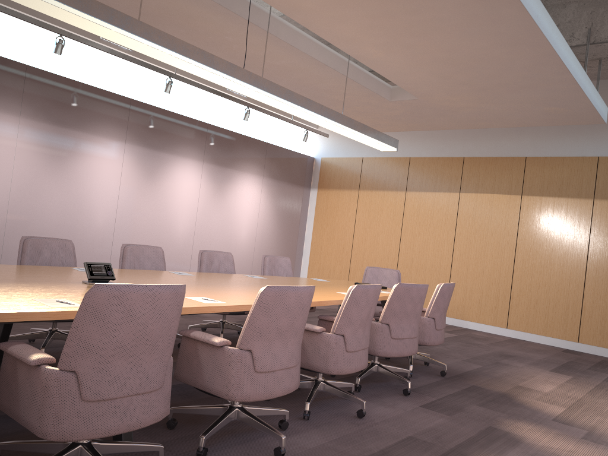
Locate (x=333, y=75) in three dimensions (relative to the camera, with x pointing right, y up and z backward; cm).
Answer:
(34, 173, -596)

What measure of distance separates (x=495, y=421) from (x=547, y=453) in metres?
0.59

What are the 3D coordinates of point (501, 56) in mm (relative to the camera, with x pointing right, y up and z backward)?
(1810, 1576, -4827)

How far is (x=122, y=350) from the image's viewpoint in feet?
7.03

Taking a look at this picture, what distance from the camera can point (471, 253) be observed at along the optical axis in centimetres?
932

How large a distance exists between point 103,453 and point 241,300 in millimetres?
1378

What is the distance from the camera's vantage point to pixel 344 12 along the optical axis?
4.32 m

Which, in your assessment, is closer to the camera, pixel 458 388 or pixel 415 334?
pixel 415 334

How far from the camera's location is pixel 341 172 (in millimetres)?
11221

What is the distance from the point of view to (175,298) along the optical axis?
231 cm

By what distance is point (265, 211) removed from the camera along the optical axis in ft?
34.8

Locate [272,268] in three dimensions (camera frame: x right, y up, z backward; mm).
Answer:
(-405, -518, -6706)

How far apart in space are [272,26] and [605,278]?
20.8 ft

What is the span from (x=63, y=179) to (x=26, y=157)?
0.56 metres

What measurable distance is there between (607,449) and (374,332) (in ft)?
5.99

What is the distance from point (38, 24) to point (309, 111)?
322 cm

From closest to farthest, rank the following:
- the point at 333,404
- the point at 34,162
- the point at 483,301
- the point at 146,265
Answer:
1. the point at 333,404
2. the point at 146,265
3. the point at 34,162
4. the point at 483,301

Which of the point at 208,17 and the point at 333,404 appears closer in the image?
the point at 333,404

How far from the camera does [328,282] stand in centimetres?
601

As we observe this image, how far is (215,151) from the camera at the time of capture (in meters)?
9.48

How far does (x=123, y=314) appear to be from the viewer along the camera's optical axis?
211cm

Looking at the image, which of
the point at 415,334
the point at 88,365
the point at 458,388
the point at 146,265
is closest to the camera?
the point at 88,365

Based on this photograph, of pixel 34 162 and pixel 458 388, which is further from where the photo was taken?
pixel 34 162
